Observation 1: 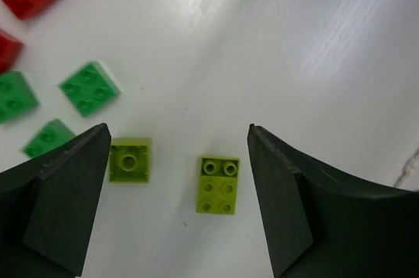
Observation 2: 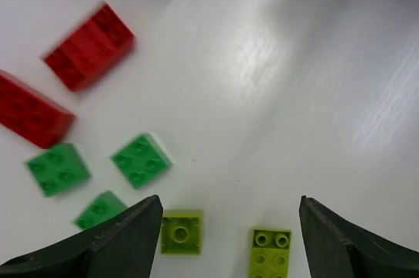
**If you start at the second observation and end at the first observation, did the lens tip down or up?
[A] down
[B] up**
[A] down

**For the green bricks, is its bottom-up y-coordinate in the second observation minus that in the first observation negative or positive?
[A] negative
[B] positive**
[A] negative

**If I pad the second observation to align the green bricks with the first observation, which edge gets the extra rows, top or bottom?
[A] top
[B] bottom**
[B] bottom

